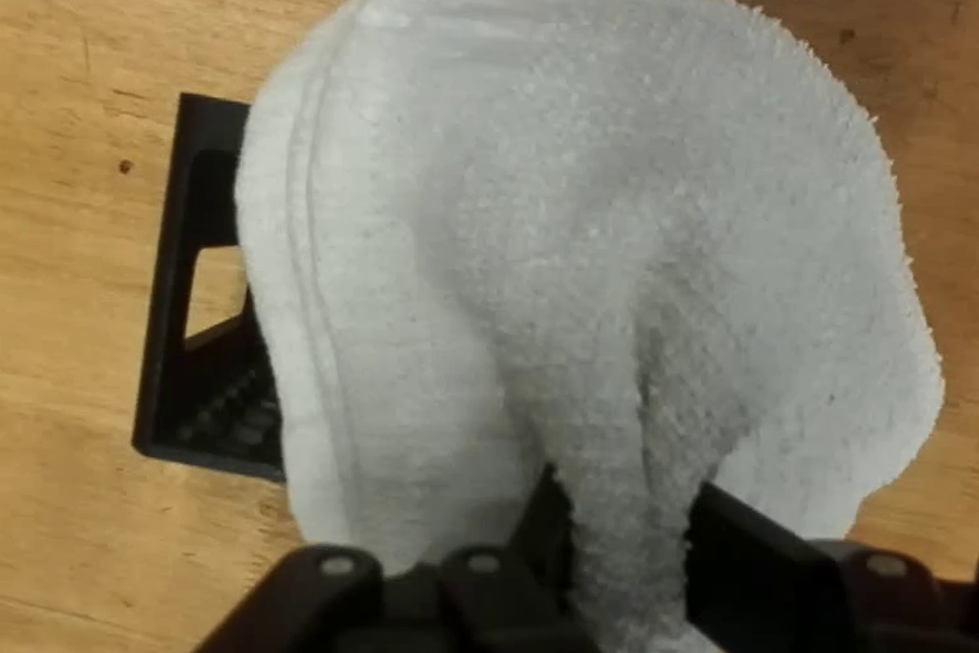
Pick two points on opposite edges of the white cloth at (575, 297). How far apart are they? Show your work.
Physical span ≈ 10.1 cm
Edge pixels: (446, 547), (729, 0)
Span in pixels = √((729 - 446)² + (547 - 0)²) = 616 px
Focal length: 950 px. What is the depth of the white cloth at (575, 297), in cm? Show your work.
Distance from the camera = focal length × physical span / span in pixels = 950 × 10.1 / 616 = 15.6 cm
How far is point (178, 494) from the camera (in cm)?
34.6
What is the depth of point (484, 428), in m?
0.157
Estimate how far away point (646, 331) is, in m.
0.148
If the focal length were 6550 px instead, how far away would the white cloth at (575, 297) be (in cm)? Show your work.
Distance from the camera = focal length × physical span / span in pixels = 6550 × 10.1 / 616 = 107.4 cm
